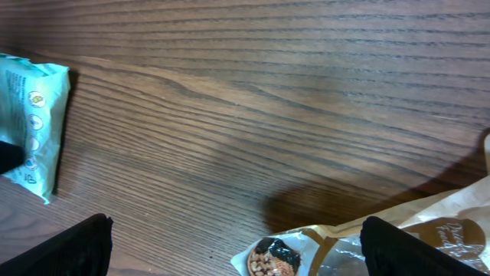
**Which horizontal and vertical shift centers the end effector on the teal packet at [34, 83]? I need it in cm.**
left by 15.8 / up by 3.0

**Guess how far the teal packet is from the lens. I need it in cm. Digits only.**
18.6

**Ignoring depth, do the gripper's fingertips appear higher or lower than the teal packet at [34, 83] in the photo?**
lower

